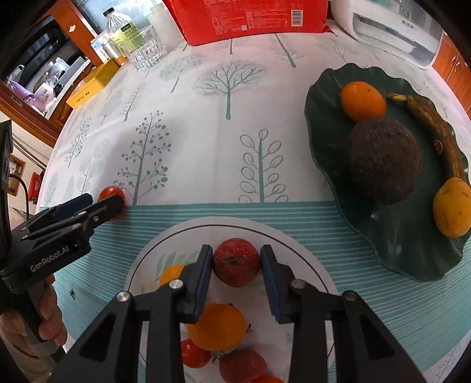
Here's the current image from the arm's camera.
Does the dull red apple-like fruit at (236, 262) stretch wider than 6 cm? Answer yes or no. No
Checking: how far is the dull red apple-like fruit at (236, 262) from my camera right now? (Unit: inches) 4.1 in
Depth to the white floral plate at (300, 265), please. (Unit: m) 0.121 m
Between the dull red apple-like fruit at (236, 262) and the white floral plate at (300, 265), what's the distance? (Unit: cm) 5.1 cm
